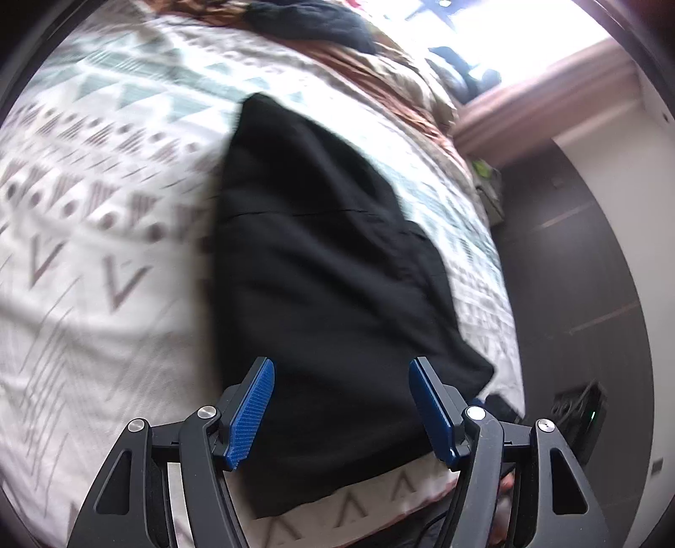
**Question:** Estimate depth: the surface at (x=551, y=331). Measure in m. Roughly is fine. Just the number.
**Answer:** 1.13

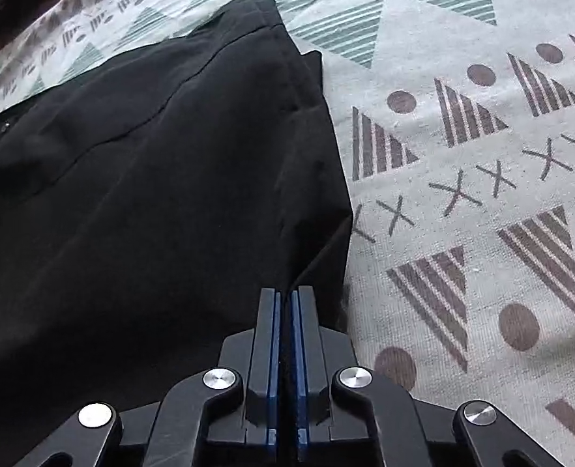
**Question:** Estimate depth: the surface at (x=70, y=176). Measure in m. Roughly is fine. Just the number.
**Answer:** 0.23

